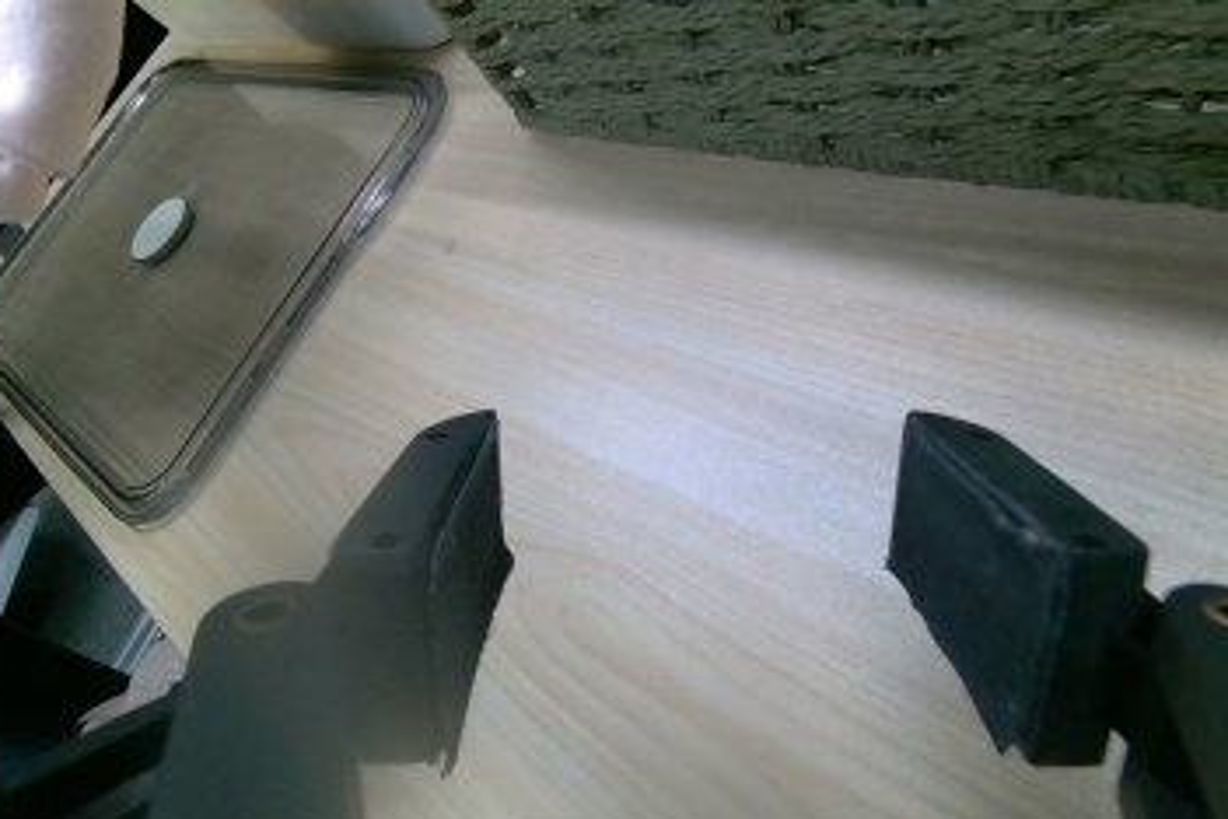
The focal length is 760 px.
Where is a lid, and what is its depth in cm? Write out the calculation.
Location: (145, 302)
Endpoints: (49, 440), (328, 68)
Apparent size = √((328 − 49)² + (440 − 68)²) = 465 px
Actual size ≈ 20.5 cm
Distance = focal length × actual size / apparent size = 760 × 20.5 / 465 = 33.5 cm
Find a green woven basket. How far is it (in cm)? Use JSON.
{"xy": [1149, 99], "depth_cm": 12.8}
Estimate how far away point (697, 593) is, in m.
0.16
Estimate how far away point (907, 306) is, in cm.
16.3
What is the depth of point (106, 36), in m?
0.21
